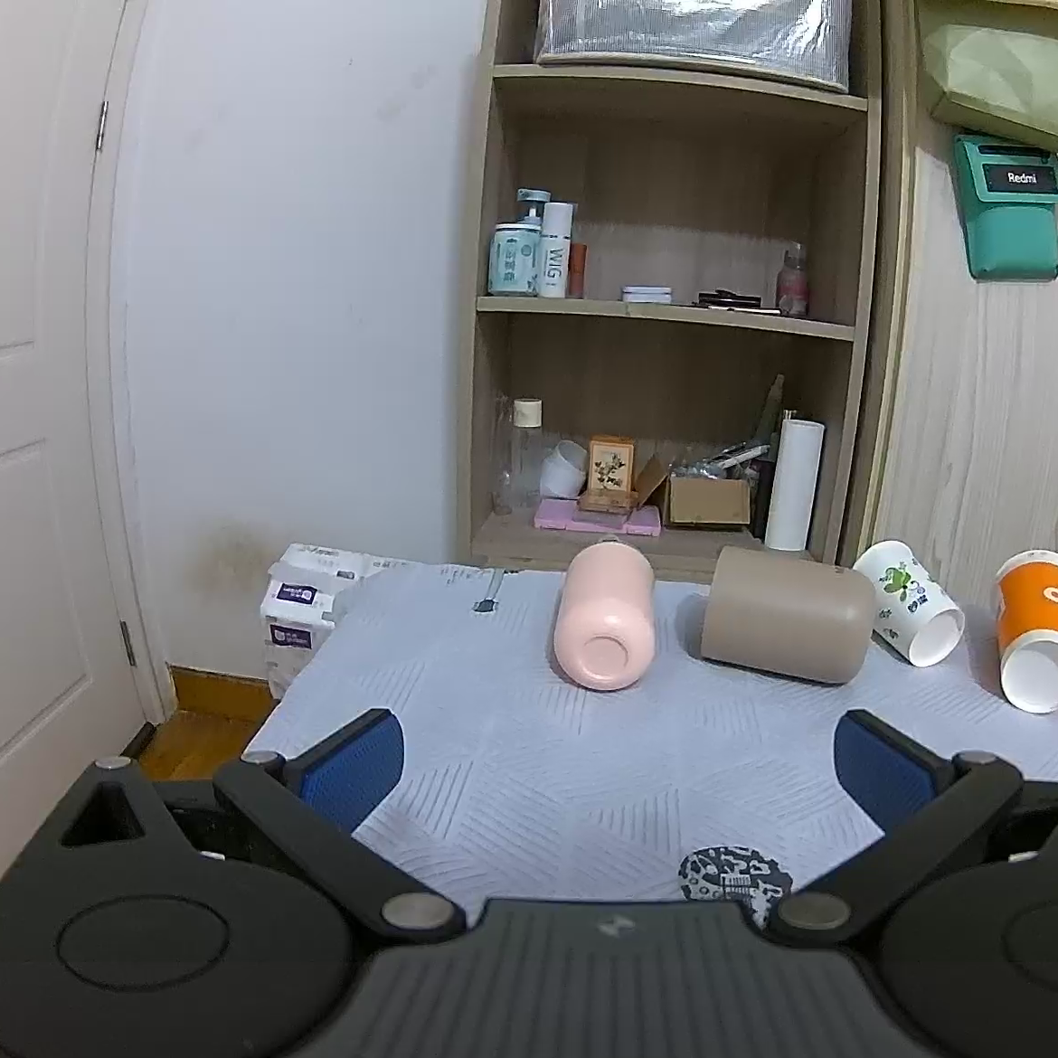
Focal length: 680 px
Q1. Counting sideways only, which of the orange cup or the pink bottle at (605,609) sits farther from the left side of the frame?
A1. the orange cup

Q2. In the camera view, does sliding the orange cup away from the beige cylinder at (781,614) mean moving it right or left?
A2. right

Q3. The beige cylinder at (781,614) would fall on which page of a book spread, left or right, if the image is printed mirrored?
A3. left

